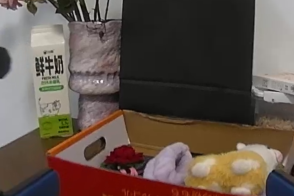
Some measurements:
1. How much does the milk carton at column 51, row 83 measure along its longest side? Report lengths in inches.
9.4 in
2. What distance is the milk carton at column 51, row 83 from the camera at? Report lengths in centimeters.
62.6 cm
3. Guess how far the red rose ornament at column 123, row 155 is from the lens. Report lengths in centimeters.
50.2 cm
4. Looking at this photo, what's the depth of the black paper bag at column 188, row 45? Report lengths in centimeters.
56.7 cm
